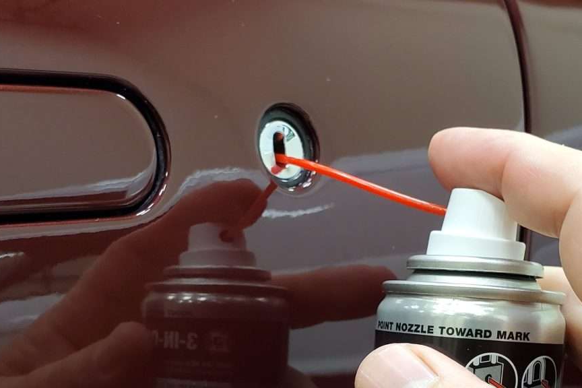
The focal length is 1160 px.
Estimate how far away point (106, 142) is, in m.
0.293
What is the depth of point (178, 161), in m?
0.303
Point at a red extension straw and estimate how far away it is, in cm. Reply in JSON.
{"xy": [363, 184], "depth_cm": 32.2}
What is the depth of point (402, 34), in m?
0.347
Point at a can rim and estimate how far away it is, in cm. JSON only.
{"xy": [475, 292], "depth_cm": 28.4}
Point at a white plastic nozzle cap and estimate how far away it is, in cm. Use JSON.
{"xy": [477, 228], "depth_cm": 30.1}
